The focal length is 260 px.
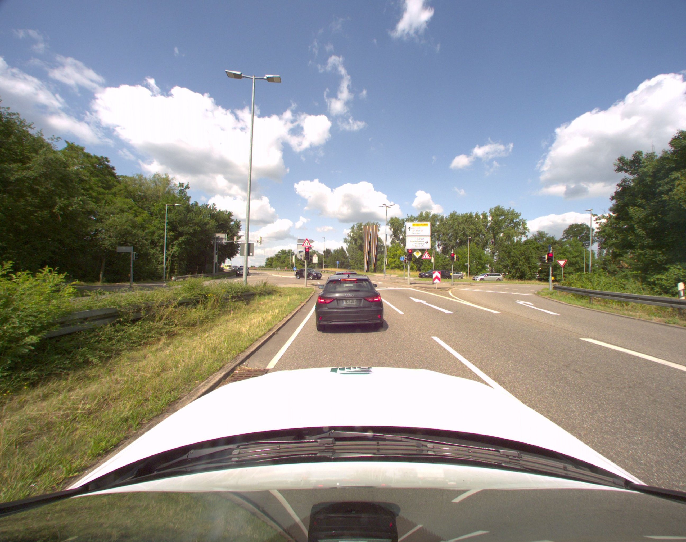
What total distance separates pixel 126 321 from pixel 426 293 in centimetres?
1414

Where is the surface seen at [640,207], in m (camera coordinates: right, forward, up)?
(22.49, 19.70, 4.68)

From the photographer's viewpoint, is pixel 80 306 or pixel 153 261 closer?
pixel 80 306

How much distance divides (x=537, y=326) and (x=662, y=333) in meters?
3.03

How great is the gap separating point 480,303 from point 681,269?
12278 mm

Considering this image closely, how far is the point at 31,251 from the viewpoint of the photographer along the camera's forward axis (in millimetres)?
14749

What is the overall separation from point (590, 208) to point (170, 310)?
38026mm

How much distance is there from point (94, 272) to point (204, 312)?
84.0 feet

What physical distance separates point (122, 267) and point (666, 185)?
1690 inches

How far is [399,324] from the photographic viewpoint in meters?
7.03

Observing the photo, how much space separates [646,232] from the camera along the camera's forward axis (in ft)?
59.8

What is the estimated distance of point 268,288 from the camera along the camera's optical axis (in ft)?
43.7

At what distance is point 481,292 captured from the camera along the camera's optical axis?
17613mm

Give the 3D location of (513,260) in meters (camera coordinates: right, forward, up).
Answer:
(48.97, 75.97, 2.67)

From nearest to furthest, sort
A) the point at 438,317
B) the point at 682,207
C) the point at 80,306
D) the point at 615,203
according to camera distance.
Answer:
the point at 80,306 < the point at 438,317 < the point at 682,207 < the point at 615,203

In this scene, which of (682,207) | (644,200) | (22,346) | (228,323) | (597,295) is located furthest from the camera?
(644,200)

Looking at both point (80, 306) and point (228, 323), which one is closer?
point (80, 306)

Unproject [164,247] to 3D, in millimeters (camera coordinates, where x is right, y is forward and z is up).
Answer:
(-25611, 35825, 2992)

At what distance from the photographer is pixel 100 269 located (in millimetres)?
23033

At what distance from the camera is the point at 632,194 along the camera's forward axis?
21.1 metres

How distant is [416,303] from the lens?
11496 millimetres

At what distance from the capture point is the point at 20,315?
301 cm

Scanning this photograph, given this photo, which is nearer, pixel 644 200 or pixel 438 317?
pixel 438 317
